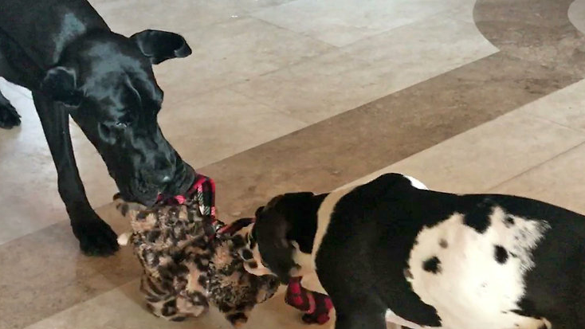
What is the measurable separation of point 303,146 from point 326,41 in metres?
1.15

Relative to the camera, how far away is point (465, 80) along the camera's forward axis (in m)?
3.93

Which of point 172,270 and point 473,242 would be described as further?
point 172,270

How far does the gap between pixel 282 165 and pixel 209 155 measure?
285 mm

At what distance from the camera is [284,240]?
2049 millimetres

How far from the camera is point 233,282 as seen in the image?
91.0 inches

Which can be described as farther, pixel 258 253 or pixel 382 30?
pixel 382 30

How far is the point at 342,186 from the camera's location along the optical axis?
3106 millimetres

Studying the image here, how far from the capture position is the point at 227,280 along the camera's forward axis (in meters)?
2.31

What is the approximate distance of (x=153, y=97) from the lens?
7.47ft

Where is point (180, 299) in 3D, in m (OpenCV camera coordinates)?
(-0.28, 0.34, 2.39)

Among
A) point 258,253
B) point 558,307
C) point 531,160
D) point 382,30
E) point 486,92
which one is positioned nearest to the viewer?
point 558,307

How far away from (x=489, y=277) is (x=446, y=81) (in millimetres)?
2280

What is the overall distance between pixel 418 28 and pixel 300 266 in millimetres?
2696

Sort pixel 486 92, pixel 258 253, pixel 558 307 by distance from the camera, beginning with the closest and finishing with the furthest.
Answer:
pixel 558 307 < pixel 258 253 < pixel 486 92

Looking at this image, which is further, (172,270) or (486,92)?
(486,92)

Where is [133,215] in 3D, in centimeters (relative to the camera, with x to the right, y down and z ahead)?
(-39, 13, 234)

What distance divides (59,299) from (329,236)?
99cm

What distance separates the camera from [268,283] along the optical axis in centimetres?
232

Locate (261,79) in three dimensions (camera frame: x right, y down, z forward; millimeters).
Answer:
(-134, -361, 4045)

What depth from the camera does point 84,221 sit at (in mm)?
2826

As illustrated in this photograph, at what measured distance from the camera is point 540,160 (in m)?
3.25

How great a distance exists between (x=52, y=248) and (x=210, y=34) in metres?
1.97
